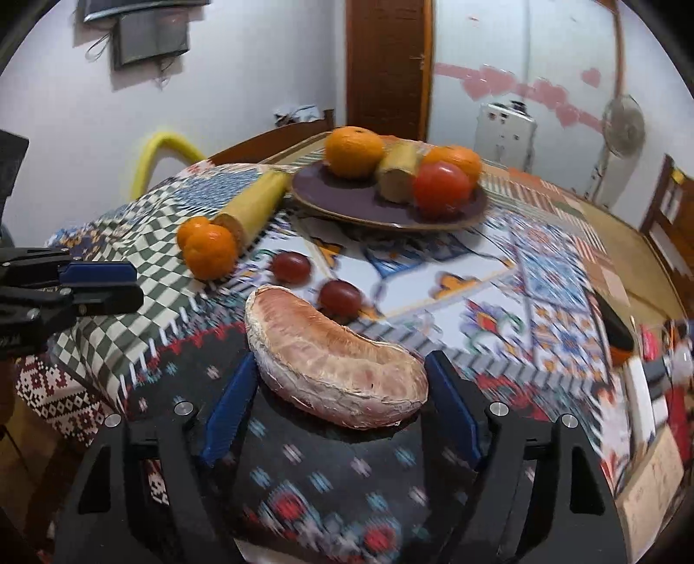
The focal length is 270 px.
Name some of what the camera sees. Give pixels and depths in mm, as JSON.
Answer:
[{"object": "peeled pomelo segment", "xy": [334, 369], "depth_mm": 97}]

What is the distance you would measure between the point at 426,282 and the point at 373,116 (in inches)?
112.28

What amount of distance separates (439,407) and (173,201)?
0.34 metres

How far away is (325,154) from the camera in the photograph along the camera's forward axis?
0.867 feet

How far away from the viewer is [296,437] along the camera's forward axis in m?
0.10

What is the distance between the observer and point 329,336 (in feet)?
0.37

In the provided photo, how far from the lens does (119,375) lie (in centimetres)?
11.3

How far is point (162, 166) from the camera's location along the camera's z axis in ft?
3.46

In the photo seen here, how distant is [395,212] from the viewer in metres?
0.22

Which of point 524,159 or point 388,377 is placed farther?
point 524,159

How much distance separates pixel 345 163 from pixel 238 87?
1.66 meters

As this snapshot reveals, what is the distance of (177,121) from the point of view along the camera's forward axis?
1012 mm

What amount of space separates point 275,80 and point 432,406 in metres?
2.19

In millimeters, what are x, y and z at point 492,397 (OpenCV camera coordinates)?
(78, 55, 112)

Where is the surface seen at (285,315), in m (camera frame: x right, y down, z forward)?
(-0.025, 0.013, 0.121)

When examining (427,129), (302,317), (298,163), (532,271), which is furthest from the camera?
(427,129)

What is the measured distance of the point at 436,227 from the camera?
0.567ft

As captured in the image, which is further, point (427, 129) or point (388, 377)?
point (427, 129)
